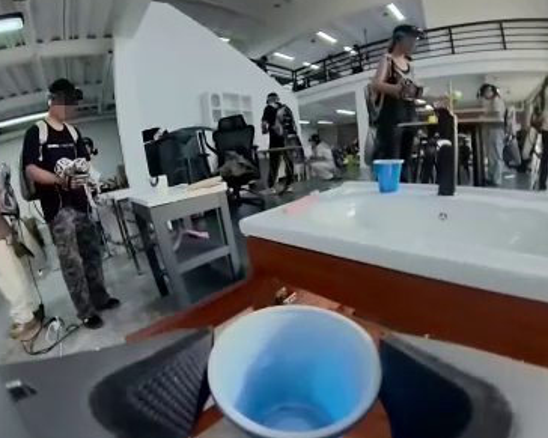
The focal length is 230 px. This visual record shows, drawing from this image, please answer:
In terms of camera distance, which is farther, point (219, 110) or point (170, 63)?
point (219, 110)

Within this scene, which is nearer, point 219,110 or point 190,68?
point 190,68

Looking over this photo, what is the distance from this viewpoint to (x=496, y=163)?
2.332 metres

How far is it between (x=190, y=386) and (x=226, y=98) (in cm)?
452.9

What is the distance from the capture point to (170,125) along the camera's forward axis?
321.8 cm

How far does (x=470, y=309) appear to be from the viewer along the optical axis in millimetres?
163

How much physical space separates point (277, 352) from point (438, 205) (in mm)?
462

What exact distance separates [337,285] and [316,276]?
3.5 cm

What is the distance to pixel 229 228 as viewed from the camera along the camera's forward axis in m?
1.232

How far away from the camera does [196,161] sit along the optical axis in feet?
8.366

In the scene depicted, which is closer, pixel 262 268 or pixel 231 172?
pixel 262 268

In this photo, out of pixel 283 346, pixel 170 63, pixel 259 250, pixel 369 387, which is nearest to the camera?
pixel 369 387

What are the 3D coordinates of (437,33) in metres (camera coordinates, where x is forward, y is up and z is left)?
(3.549, 4.291, -3.593)

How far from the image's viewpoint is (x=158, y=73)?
2.867 meters

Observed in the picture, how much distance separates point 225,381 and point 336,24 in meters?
6.657

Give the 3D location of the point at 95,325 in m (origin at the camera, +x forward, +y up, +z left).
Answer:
(1.301, -0.731, 1.262)

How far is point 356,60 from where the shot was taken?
16.295ft

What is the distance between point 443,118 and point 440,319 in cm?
40.3

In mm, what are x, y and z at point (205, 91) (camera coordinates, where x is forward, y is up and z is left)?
(3577, 2187, 1203)

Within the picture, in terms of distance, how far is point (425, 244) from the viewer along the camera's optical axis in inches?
8.62

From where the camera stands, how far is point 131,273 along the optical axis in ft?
6.777

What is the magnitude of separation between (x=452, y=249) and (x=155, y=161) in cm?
308.7

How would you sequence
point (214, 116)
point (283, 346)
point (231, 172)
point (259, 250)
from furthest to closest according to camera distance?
1. point (214, 116)
2. point (231, 172)
3. point (259, 250)
4. point (283, 346)
